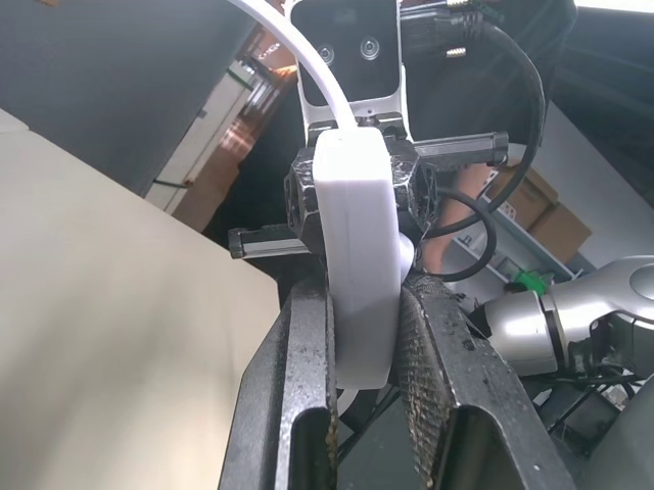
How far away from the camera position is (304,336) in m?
0.07

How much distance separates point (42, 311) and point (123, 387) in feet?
0.26

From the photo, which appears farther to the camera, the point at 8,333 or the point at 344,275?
the point at 8,333

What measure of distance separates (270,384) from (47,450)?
0.695 ft

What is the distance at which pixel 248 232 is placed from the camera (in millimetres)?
171

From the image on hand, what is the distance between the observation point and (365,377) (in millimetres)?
93

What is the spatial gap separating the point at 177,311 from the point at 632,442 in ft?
1.22

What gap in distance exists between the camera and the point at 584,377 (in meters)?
0.29

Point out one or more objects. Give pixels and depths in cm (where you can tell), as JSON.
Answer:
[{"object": "switch", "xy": [359, 265], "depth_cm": 7.9}, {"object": "cord", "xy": [310, 57]}]

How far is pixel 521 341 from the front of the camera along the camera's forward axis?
0.29m

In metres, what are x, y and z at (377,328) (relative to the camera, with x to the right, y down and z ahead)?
(0.011, 0.017, 0.084)

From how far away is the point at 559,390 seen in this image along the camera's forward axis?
30.0 centimetres

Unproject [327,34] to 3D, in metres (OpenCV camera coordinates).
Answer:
(0.000, -0.085, 0.159)

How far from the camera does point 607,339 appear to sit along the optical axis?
0.28 metres

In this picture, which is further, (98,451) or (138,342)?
(138,342)

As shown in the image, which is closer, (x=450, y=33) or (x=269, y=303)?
(x=450, y=33)

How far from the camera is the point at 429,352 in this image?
6.7 centimetres

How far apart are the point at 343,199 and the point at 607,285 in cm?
30.2
